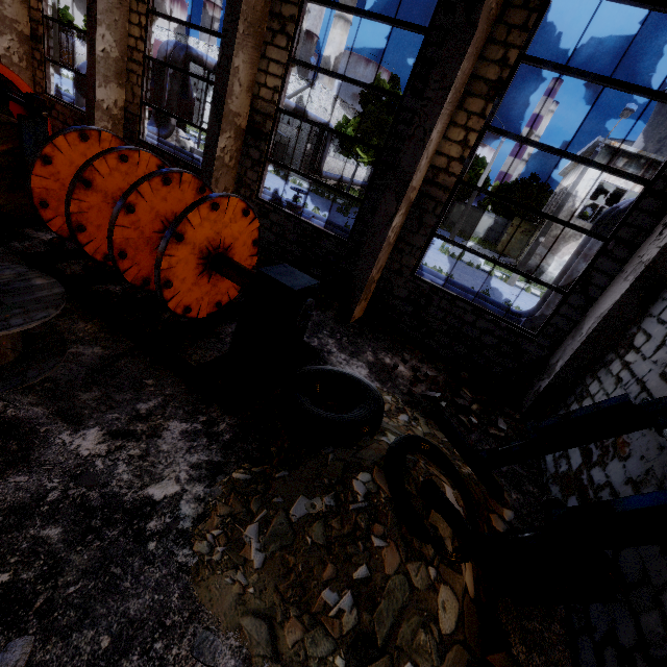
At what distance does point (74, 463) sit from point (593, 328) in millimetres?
7268

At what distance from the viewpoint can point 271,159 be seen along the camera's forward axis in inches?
321

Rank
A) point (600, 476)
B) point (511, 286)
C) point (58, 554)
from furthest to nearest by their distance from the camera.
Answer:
point (511, 286) → point (600, 476) → point (58, 554)

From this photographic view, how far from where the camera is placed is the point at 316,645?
2.52m

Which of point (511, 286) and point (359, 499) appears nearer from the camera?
point (359, 499)

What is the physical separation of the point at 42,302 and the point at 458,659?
512cm

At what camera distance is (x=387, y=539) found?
2941 millimetres

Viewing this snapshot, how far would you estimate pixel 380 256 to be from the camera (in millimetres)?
7000

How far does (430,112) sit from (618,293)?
14.2ft

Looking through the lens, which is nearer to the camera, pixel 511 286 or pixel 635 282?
pixel 635 282

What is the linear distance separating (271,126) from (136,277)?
522cm

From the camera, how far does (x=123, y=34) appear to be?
8828mm

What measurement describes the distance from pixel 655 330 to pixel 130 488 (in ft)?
22.0

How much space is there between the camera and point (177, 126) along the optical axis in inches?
1008

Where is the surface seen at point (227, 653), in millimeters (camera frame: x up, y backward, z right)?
(-2247, -2338, -742)

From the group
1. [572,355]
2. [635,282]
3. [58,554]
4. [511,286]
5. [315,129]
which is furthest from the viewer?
[315,129]

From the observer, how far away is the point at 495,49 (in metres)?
5.70

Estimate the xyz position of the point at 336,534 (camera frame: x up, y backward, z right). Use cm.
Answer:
(-177, -294, 2)

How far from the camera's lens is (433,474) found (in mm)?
3598

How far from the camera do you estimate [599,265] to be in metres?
5.93

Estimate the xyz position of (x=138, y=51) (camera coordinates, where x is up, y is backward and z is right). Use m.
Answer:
(7.54, -8.91, -5.22)

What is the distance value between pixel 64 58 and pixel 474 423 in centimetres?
6905

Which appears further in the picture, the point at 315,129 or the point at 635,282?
the point at 315,129
